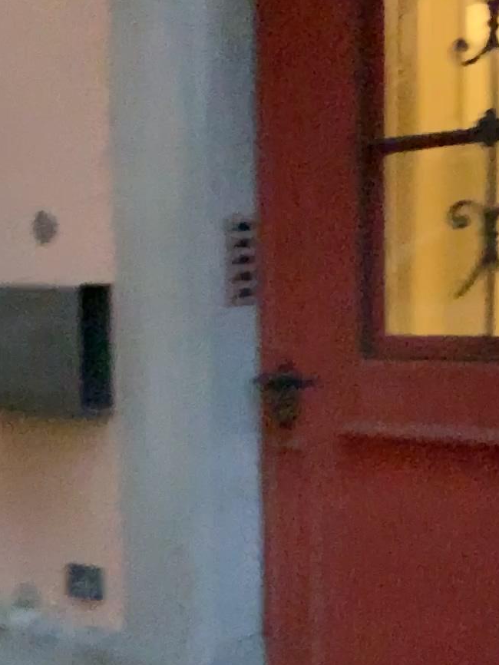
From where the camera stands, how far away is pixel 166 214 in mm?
2562

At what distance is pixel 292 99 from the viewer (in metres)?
2.60

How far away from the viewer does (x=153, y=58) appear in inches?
101

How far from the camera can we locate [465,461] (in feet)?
7.79

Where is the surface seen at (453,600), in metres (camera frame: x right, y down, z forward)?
(0.40, 0.52, 2.40)

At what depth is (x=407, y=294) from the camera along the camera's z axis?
3783mm

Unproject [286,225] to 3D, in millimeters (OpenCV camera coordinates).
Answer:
(78, -225, 2627)

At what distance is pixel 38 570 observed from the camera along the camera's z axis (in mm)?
2882

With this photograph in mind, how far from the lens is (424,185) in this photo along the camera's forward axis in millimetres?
3822

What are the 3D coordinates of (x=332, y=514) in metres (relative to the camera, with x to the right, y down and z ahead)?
(0.18, 0.38, 2.58)

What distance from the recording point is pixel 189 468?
2.56 metres

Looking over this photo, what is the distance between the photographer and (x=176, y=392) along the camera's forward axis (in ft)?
8.41
